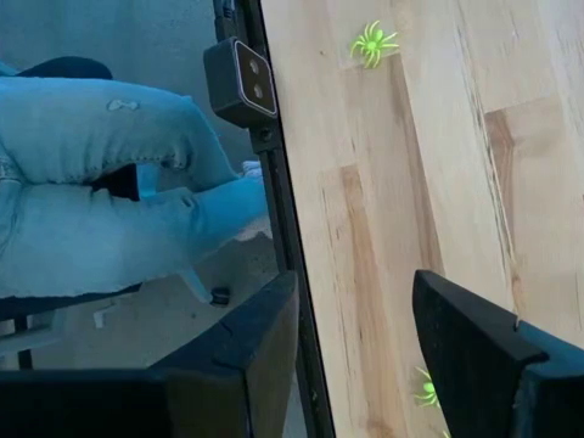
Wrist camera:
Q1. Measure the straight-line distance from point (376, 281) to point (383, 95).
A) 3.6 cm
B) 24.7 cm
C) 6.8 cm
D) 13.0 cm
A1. D

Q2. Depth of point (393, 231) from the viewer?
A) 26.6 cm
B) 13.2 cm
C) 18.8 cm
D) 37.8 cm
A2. A

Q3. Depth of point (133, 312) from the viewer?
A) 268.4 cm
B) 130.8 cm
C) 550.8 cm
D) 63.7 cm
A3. B

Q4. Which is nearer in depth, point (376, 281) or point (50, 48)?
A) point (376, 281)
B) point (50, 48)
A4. A

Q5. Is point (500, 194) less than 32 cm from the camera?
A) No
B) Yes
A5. B

